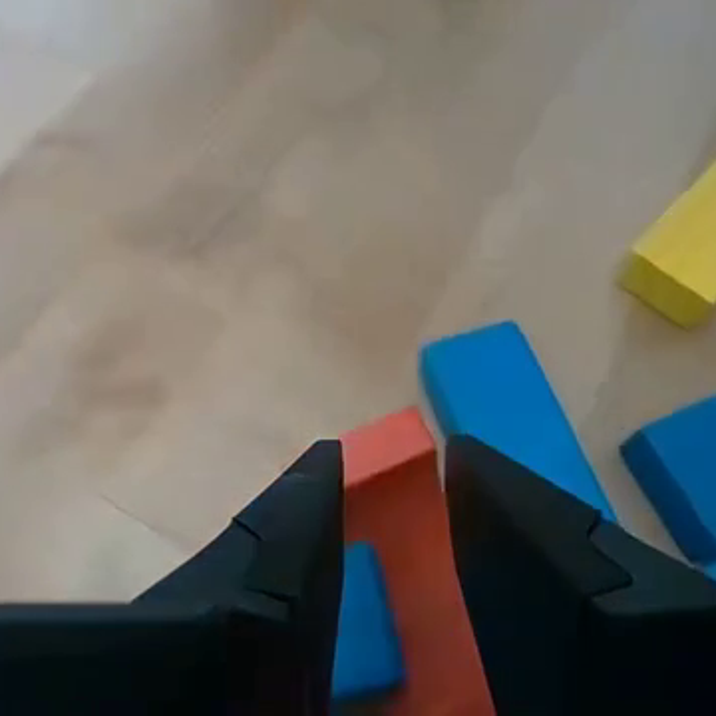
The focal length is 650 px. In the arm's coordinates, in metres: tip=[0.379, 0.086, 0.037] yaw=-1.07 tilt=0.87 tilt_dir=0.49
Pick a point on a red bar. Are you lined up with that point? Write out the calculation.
Red bar: pixel (406, 545)
Going straight down, the gripper lands at: (378, 508)
Gap right in the image: about 0.006 m
Gap up in the image: about -0.006 m
Image right, in the arm's axes = (cos(yaw), sin(yaw)) = (cos(-1.07), sin(-1.07)) = (0.480, -0.877)
Image up, in the arm's axes = (-sin(yaw), cos(yaw)) = (0.877, 0.480)
Move = gap right * image right + gap up * image up = 0.006 * (0.480, -0.877) + (-0.006) * (0.877, 0.480) = (-0.002, -0.008) m
New position = tip + move = (0.379, 0.086) + (-0.002, -0.008) = (0.377, 0.078) m
Length of the move = sqrt((-0.002)^2 + (-0.008)^2) = 0.008 m
Lined up (within 0.02 m)? 0.008 < 0.02, so yes
